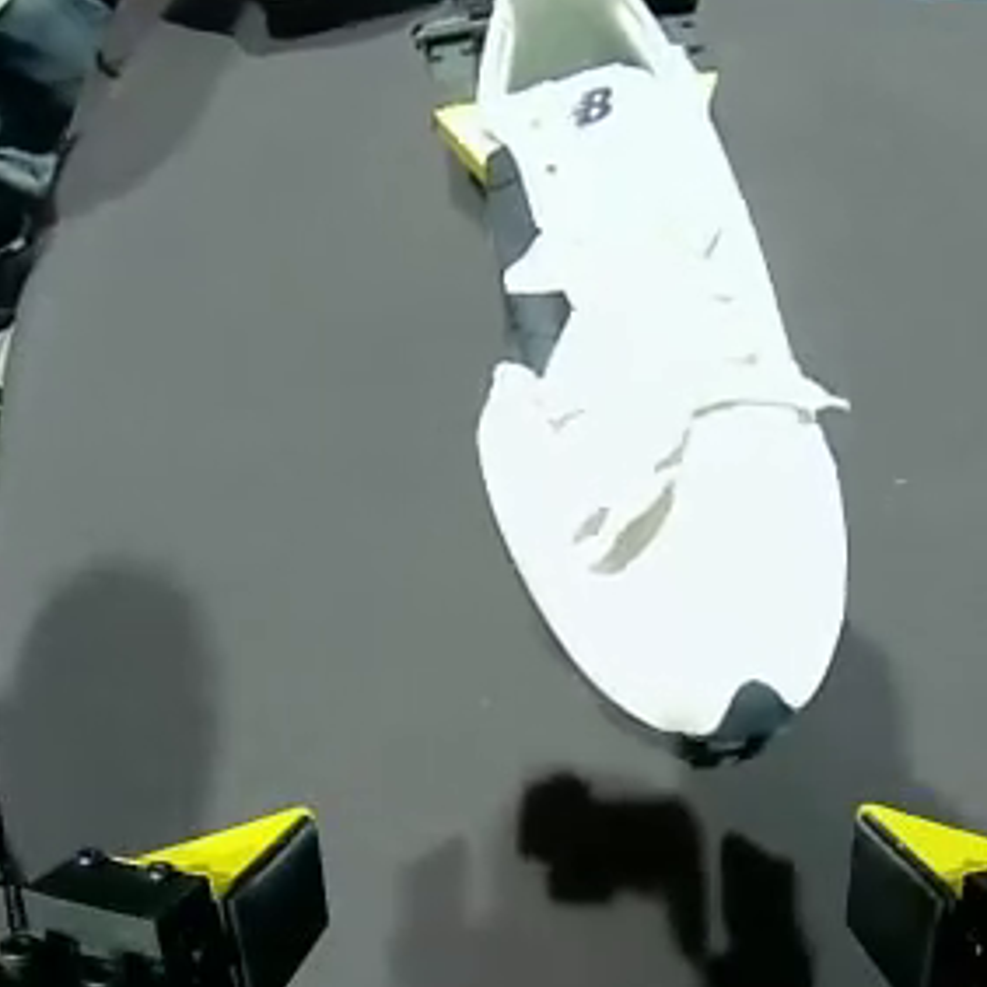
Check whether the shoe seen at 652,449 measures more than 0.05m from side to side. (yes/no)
Yes.
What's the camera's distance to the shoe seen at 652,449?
0.196m.
